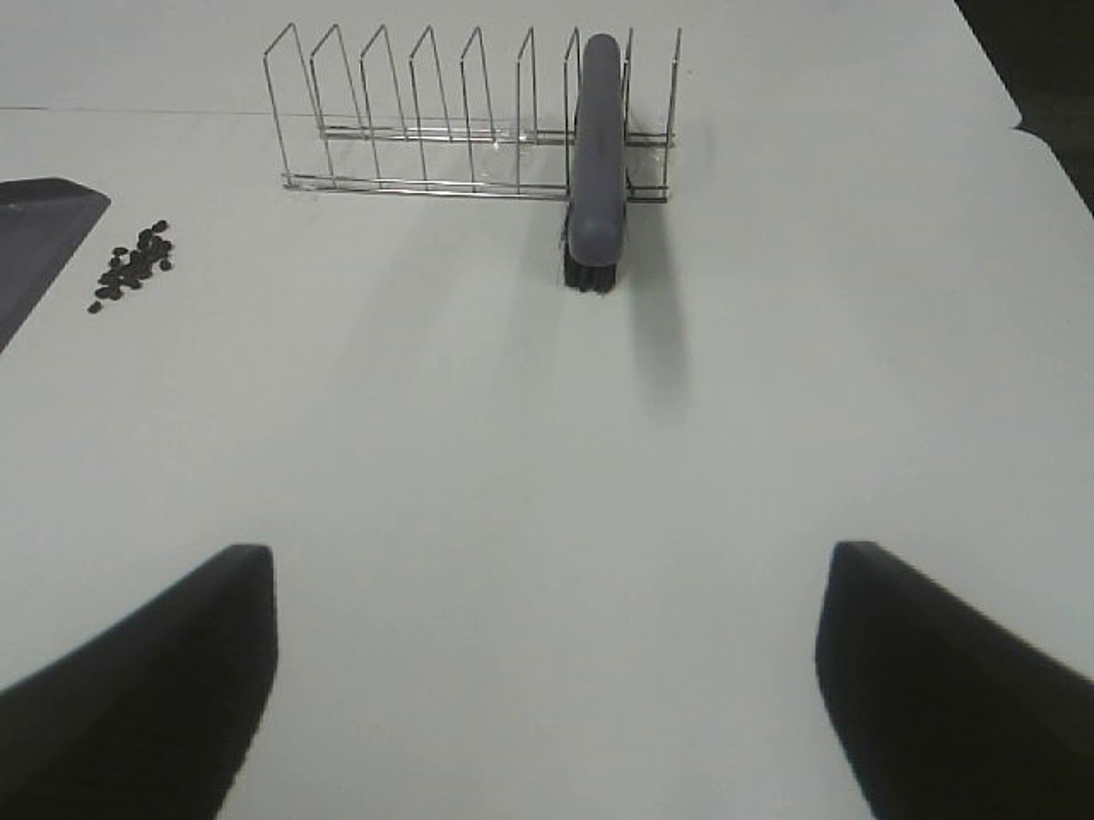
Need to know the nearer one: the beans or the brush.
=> brush
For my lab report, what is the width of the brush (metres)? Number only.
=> 0.031
